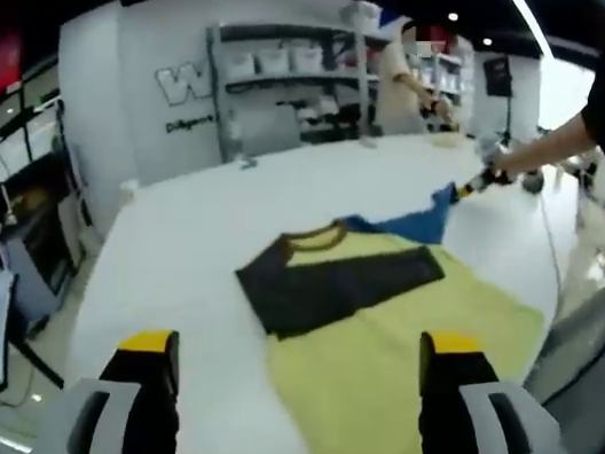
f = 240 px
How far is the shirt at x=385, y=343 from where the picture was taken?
10.3 in.
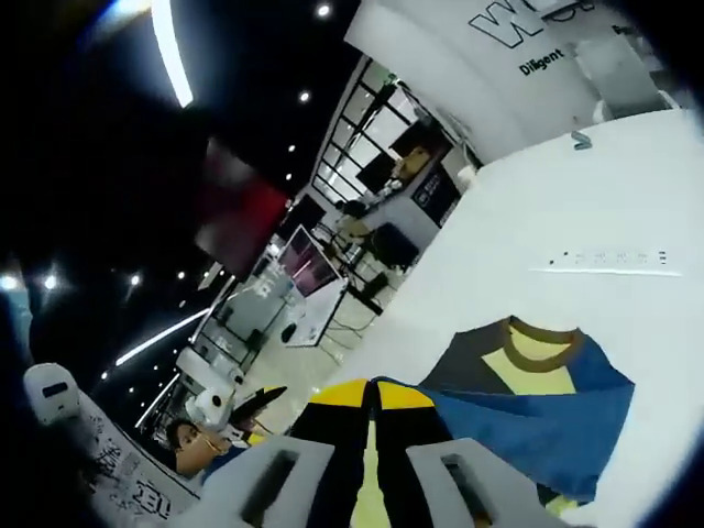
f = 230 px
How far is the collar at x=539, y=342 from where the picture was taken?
10.1 in.
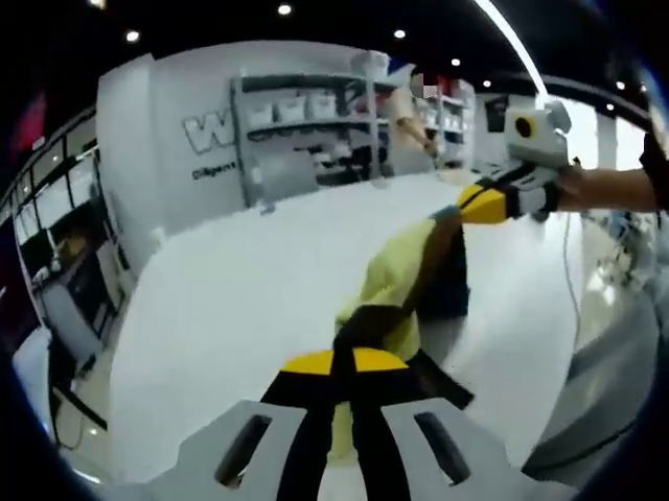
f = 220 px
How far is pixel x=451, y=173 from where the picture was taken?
59.5 in.
